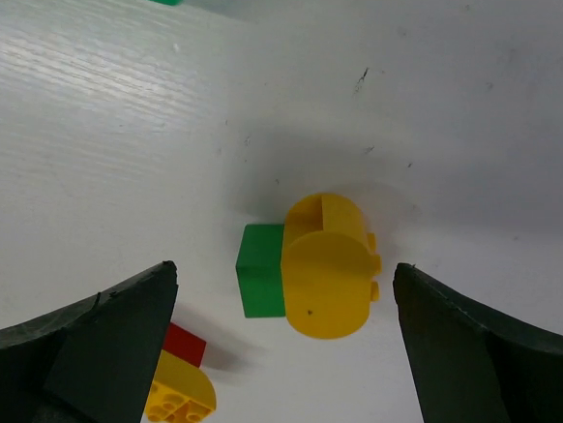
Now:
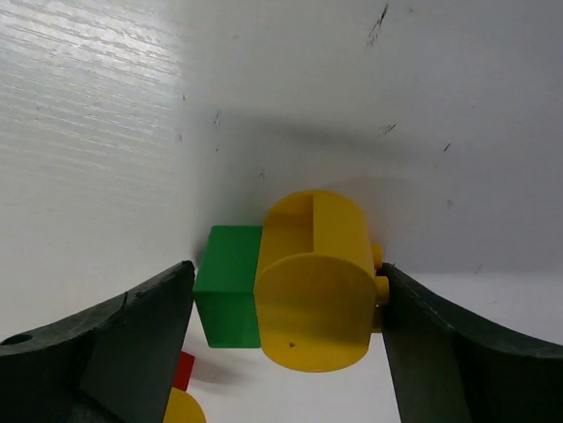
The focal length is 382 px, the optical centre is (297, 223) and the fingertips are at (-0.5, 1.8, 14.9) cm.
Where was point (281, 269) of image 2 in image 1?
[302, 244]
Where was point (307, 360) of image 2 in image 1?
[321, 327]
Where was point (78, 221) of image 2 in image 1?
[132, 213]
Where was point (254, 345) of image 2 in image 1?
[280, 314]
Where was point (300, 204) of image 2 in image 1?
[312, 206]
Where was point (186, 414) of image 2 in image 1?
[199, 384]
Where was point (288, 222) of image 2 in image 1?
[303, 220]
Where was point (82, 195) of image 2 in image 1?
[139, 192]
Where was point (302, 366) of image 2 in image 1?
[317, 333]
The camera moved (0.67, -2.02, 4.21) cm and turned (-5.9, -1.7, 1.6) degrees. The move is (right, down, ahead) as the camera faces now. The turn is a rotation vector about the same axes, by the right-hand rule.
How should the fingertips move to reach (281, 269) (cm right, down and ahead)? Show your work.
Same point in image 1: (302, 244)
Lens distortion: small
Without the rotation = (302, 244) rotated by (5.9, 1.7, -1.6) degrees = (313, 204)
Shift in y = 204 - 269 = -65 px
Pixels from centre = 204 - 223 = -19 px
Depth = (focal length * move down - pixels from centre * move ahead) / shift = (382 * (-2.02) - (-19) * 4.21) / (-65) = (-771.64 - (-79.99)) / (-65) = -691.65 / (-65) = 10.6 cm
Right of the camera = (x - centre x) * depth / focal length = (281 - 297) * 10.6 / 382 = -0.4 cm
Down from the camera = (y - centre y) * depth / focal length = (269 - 223) * 10.6 / 382 = 1.3 cm
From the fingertips = (right, down, depth) - fingertips = (-0.4, 1.3, 10.6) - (-0.5, 1.8, 14.9) = (0.1, -0.5, -4.3) cm
Is that point where the fingertips would close? no
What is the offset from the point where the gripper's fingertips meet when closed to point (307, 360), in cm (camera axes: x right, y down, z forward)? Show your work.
Same point in image 1: (321, 327)
Lens distortion: small
Without the rotation = (321, 327) rotated by (5.9, 1.7, -1.6) degrees = (334, 285)
Shift in y = 285 - 360 = -75 px
Pixels from centre = 285 - 223 = 62 px
Depth = (focal length * move down - pixels from centre * move ahead) / shift = (382 * (-2.02) - 62 * 4.21) / (-75) = (-771.64 - 261.02) / (-75) = -1032.66 / (-75) = 13.8 cm
Right of the camera = (x - centre x) * depth / focal length = (307 - 297) * 13.8 / 382 = 0.4 cm
Down from the camera = (y - centre y) * depth / focal length = (360 - 223) * 13.8 / 382 = 4.9 cm
From the fingertips = (right, down, depth) - fingertips = (0.4, 4.9, 13.8) - (-0.5, 1.8, 14.9) = (0.9, 3.1, -1.1) cm
Is that point where the fingertips would close? maybe
